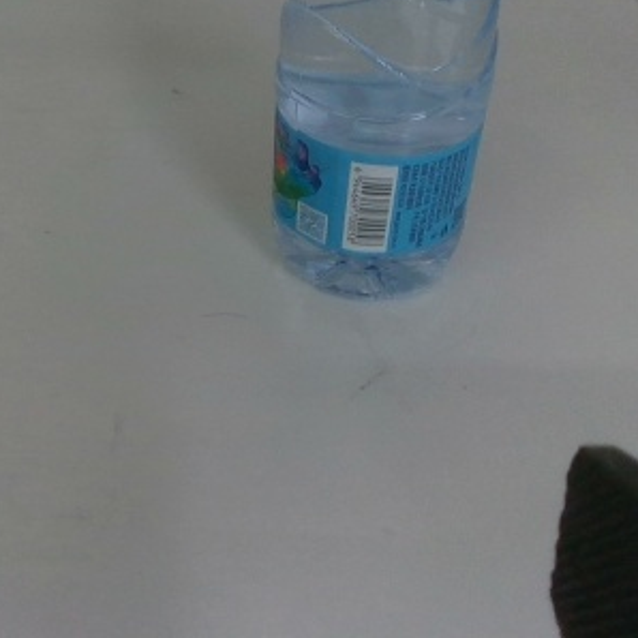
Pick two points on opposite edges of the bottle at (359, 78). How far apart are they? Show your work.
Physical span ~ 6.0 cm
Endpoints: (276, 75), (490, 85)
Span in the image = sqrt((490 - 276)**2 + (85 - 75)**2) = 214 px
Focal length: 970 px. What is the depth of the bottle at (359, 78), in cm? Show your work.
Depth = focal length * physical span / span in the image = 970 * 6.0 / 214 = 27.2 cm
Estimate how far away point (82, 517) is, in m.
0.26
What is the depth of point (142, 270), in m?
0.33
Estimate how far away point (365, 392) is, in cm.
28.8
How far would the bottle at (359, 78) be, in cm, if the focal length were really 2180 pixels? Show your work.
Depth = focal length * physical span / span in the image = 2180 * 6.0 / 214 = 61.1 cm
